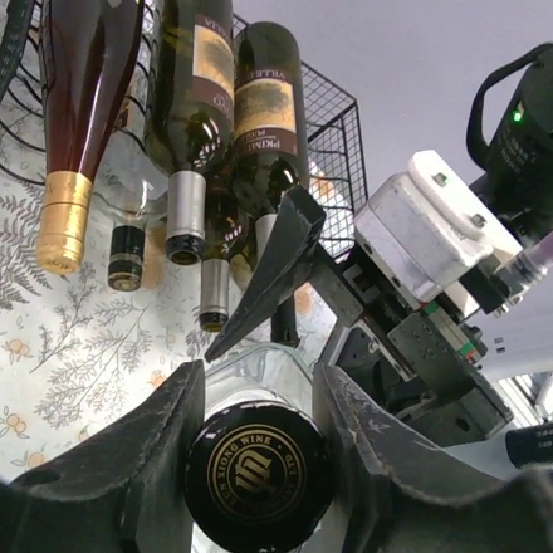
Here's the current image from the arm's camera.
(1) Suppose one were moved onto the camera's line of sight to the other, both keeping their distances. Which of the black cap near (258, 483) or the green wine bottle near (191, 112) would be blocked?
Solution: The green wine bottle.
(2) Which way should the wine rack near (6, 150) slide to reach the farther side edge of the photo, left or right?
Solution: Right.
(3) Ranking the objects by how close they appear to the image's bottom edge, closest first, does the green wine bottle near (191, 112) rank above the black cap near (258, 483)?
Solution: No.
